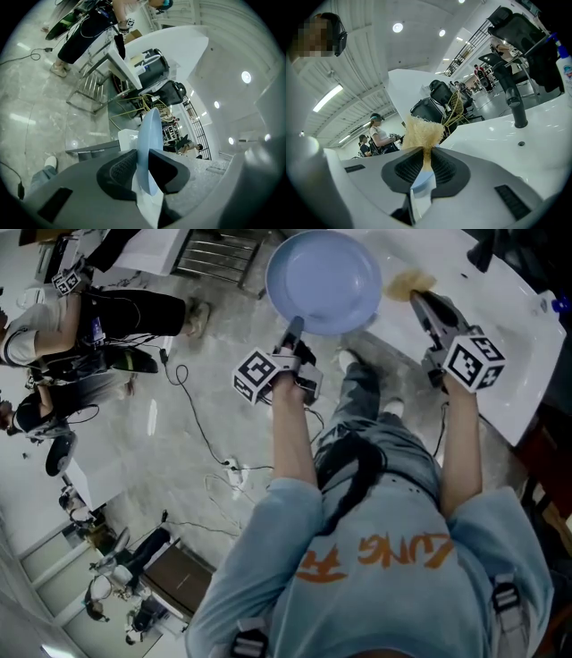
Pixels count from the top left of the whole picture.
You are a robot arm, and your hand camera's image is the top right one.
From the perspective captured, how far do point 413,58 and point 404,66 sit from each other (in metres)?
1.057

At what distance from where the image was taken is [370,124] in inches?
41.87

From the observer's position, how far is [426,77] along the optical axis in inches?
132.07

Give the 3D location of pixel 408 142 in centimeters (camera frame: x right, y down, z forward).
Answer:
(-3.8, 5.5, 12.0)

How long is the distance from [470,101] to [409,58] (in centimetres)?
586.2

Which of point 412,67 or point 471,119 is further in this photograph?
point 412,67

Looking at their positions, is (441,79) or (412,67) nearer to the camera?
(441,79)

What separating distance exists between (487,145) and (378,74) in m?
2.821

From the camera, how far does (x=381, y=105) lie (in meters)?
3.465

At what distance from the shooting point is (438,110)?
1.540 metres

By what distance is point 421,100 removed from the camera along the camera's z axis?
1.495m

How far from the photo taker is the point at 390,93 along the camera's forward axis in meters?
1.745

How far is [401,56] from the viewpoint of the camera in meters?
3.869

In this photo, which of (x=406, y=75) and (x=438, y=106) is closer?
(x=438, y=106)

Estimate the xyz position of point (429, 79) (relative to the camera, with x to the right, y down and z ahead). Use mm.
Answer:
(39, -1827, 3369)

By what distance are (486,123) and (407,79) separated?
339.1 centimetres

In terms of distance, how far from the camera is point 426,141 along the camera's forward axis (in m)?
0.103
